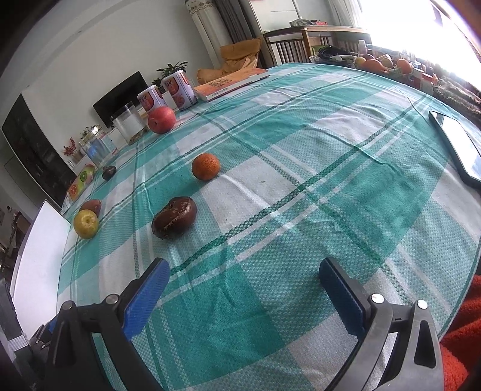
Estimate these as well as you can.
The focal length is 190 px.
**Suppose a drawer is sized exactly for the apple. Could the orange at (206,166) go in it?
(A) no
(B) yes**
(B) yes

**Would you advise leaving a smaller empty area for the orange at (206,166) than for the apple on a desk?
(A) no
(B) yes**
(B) yes

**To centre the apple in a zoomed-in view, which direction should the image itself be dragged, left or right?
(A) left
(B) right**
(B) right

